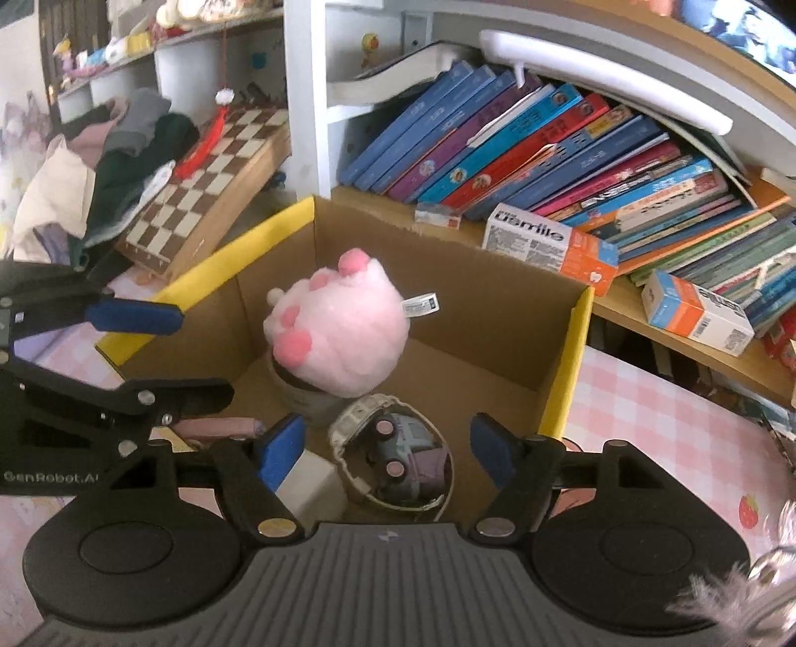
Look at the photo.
Please work out how wide the pink plush toy is. Measure in inches.

3.2 in

Which has the larger depth value, the box located at (526, 237) or the pink plush toy?

The box

Let me check the distance from the pink plush toy located at (338, 329) to the box located at (526, 237). Measure in inches.

9.5 in

